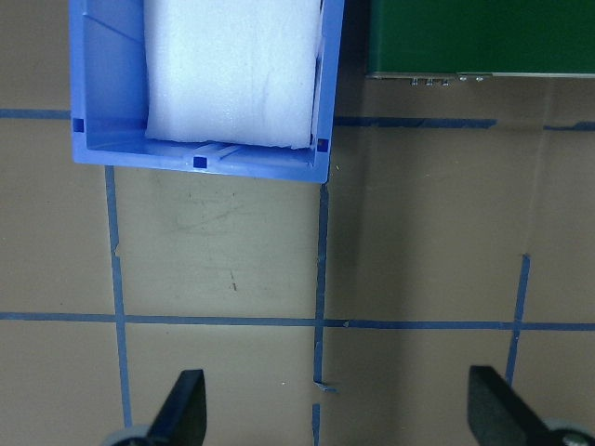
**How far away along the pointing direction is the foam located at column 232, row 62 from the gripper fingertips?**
About 282 mm, forward only.

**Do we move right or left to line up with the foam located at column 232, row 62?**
From what I can see, left.

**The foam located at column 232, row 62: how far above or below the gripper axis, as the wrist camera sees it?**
Jog 185 mm up.

